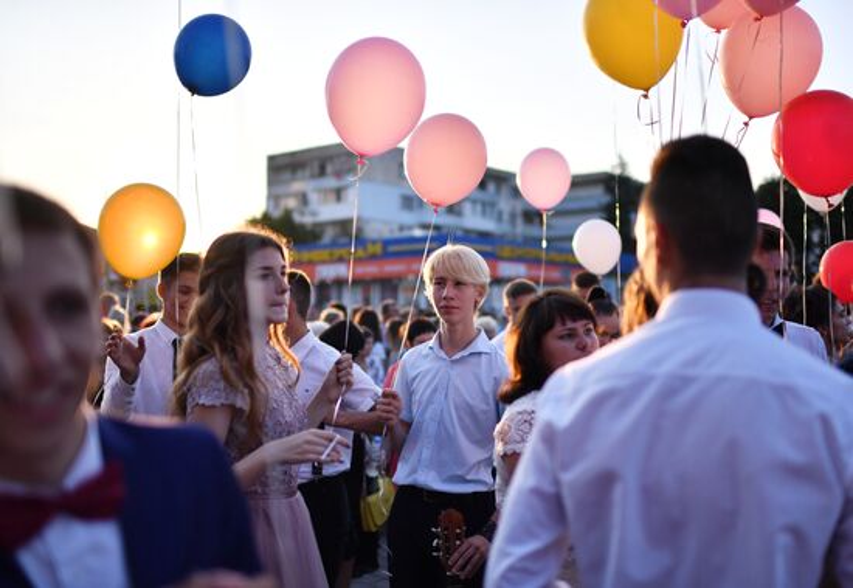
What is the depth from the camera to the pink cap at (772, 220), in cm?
534.8
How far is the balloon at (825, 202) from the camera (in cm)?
621.1
